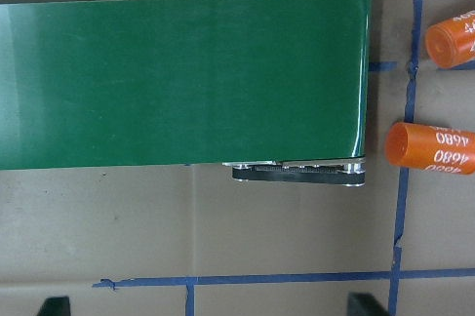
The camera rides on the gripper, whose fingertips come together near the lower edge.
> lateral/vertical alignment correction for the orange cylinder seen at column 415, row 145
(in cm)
Right: 23.1 cm and up: 2.6 cm.
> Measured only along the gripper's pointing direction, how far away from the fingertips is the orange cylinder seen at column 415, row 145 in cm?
~29.6 cm.
